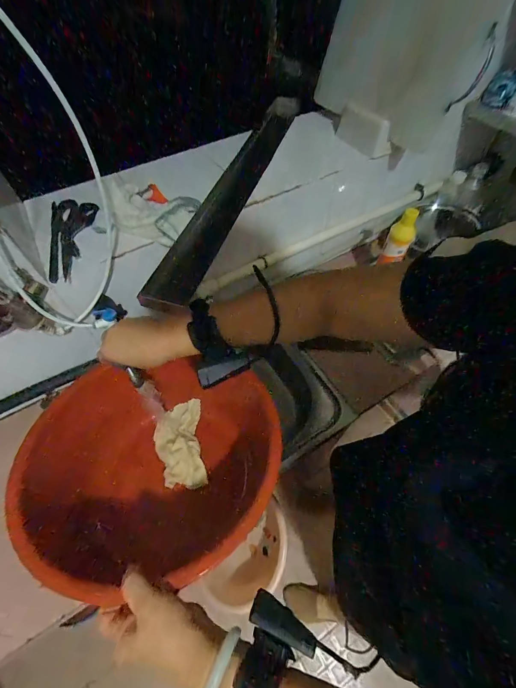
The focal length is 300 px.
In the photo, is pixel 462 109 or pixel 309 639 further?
pixel 462 109

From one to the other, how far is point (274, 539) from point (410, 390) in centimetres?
62.6

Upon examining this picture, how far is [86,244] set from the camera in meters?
0.526

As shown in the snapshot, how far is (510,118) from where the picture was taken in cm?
72.6

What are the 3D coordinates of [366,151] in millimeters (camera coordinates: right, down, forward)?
(240, -428, 670)

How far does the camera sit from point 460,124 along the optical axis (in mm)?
689

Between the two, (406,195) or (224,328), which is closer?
(224,328)

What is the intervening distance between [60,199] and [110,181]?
0.159 metres

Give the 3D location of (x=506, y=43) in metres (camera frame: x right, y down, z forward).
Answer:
(0.444, -0.538, 0.540)

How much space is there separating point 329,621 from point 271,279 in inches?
43.69

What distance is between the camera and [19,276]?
43.7cm

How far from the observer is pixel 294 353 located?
2.203ft

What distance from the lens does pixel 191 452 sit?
22.48 inches

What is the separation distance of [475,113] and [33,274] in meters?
0.956

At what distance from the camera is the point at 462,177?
85.8 centimetres

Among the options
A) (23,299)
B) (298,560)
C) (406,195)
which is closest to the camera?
(23,299)

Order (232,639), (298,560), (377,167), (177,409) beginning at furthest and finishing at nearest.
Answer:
1. (298,560)
2. (377,167)
3. (177,409)
4. (232,639)

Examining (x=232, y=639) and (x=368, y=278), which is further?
(x=368, y=278)

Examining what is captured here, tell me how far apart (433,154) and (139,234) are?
74.3 cm

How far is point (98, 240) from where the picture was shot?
531mm

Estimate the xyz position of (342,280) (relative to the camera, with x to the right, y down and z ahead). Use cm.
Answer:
(20.6, -15.3, 73.3)

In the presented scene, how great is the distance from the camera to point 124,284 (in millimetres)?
568

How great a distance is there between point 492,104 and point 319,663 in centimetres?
161.1
